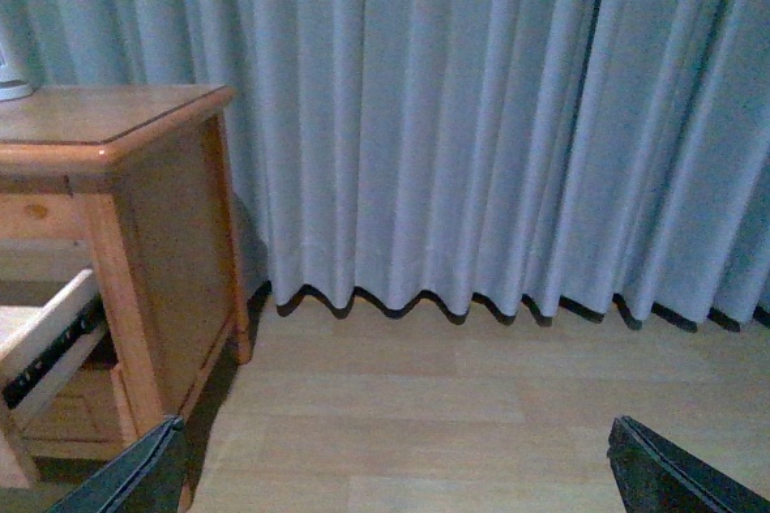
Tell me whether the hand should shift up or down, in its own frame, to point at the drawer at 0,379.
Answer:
down
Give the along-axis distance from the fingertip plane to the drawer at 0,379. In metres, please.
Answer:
0.238
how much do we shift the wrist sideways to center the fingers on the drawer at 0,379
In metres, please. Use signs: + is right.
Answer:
-0.275
